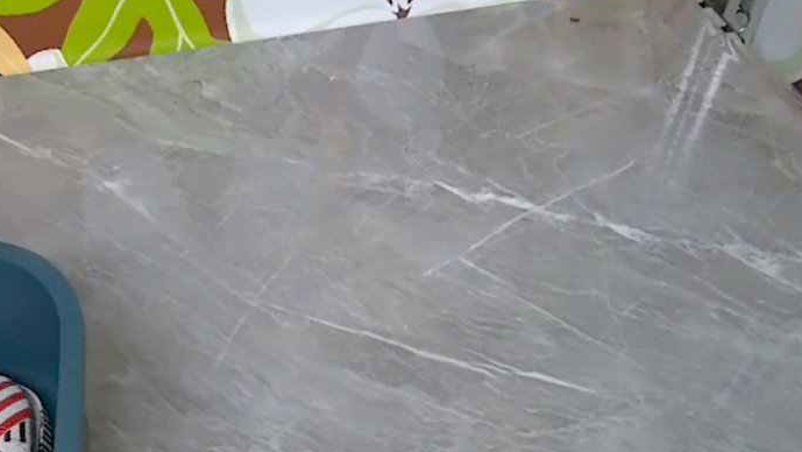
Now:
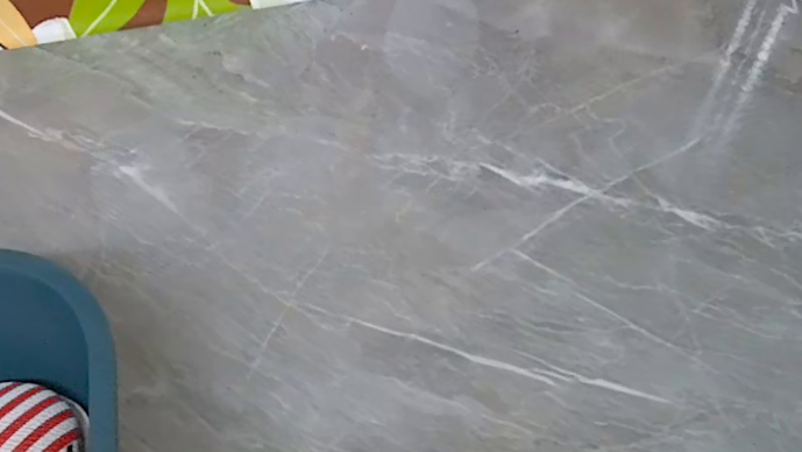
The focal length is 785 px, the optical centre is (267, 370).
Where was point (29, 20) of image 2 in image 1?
[24, 50]
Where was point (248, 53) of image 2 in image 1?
[226, 82]
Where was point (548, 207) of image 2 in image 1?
[495, 221]
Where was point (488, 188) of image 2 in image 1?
[440, 203]
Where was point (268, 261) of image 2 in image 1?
[236, 266]
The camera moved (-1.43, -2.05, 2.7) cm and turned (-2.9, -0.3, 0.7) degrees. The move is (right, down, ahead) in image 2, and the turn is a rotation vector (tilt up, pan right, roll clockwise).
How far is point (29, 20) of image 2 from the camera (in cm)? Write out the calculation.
Match in image 1: (24, 50)
Lens distortion: small, but non-square pixels can throw off triangulation
Depth: about 47.4 cm
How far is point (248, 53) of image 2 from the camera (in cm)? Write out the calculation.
Match in image 1: (226, 82)
Lens distortion: small, but non-square pixels can throw off triangulation
Depth: about 43.4 cm
